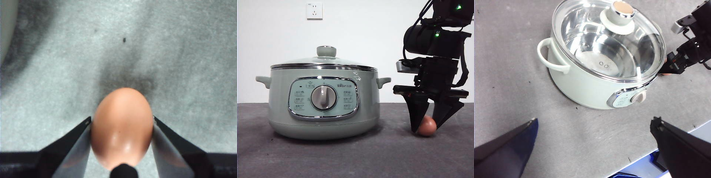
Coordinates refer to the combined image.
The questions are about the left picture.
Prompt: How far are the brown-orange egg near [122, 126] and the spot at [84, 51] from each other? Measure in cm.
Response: Roughly 7.6 cm

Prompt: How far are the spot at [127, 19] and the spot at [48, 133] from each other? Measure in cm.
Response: Roughly 12.0 cm

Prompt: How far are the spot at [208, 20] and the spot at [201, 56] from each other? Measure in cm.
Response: Roughly 2.8 cm

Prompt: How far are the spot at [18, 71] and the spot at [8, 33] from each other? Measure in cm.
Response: Roughly 3.9 cm

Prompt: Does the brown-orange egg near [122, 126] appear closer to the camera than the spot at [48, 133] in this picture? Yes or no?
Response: Yes

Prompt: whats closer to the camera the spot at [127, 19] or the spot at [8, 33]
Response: The spot at [8, 33]

